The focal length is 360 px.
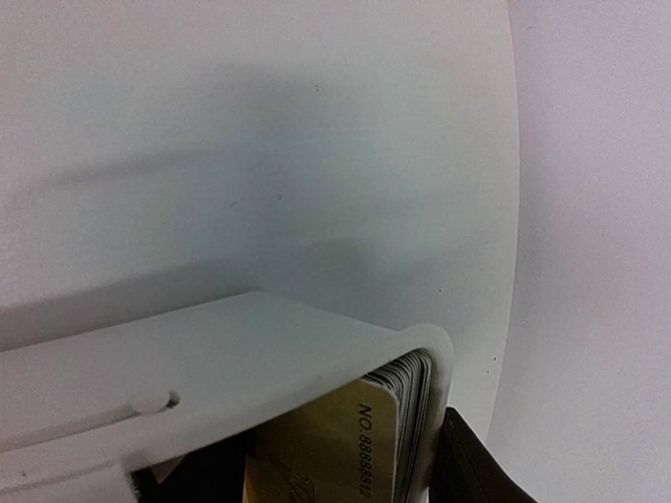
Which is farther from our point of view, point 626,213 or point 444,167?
point 626,213

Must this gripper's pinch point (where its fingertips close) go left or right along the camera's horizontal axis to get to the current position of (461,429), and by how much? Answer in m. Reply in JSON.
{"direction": "right", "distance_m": 0.034}

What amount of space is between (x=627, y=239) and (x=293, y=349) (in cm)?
25.8

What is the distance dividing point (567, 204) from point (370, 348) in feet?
0.798

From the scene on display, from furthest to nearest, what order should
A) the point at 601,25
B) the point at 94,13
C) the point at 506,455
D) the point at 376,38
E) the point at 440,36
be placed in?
the point at 506,455, the point at 601,25, the point at 440,36, the point at 376,38, the point at 94,13

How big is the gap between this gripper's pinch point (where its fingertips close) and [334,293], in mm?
54

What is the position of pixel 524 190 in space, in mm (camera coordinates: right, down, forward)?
(158, -50, 258)

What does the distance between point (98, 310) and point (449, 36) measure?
188mm

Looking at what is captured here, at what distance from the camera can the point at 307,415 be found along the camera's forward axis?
0.256 feet

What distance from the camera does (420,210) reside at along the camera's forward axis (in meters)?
0.156

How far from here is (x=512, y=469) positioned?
1.027 ft

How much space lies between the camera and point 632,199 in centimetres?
18.9

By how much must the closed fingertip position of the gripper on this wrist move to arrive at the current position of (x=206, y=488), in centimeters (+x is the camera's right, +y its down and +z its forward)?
(-2.7, 0.2, -2.6)

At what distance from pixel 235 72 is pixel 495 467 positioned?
0.396 ft

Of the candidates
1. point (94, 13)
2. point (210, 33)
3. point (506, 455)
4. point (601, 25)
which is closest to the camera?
point (94, 13)

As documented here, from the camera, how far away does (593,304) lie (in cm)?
22.8

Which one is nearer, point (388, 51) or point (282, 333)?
point (282, 333)

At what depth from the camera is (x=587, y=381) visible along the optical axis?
0.783 ft

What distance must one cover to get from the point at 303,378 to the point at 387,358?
2.0cm

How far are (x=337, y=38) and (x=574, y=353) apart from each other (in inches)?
11.54

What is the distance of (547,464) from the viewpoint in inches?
10.89

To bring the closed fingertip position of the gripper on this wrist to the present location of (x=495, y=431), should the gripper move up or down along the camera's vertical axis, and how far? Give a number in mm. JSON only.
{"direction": "down", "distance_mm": 139}

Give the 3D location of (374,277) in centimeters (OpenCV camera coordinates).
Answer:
(1.9, 1.0, 14.4)

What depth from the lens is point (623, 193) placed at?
19.4cm

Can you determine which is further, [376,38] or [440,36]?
[440,36]

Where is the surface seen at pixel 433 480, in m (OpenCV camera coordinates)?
(0.030, 0.065, 0.086)

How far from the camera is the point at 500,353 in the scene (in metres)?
0.258
